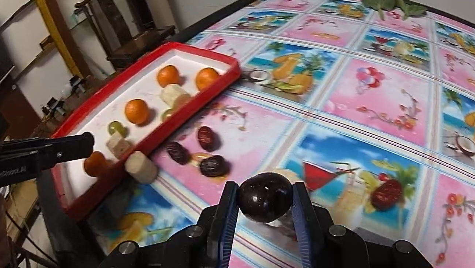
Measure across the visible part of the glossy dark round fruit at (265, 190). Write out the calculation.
Physical size: about 2.7 cm
Opposite edges: (265, 172), (265, 222)
Size in pixels = 222 - 172 = 50 px
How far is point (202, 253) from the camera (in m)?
0.068
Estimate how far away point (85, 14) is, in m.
1.234
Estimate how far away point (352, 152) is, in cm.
20.6
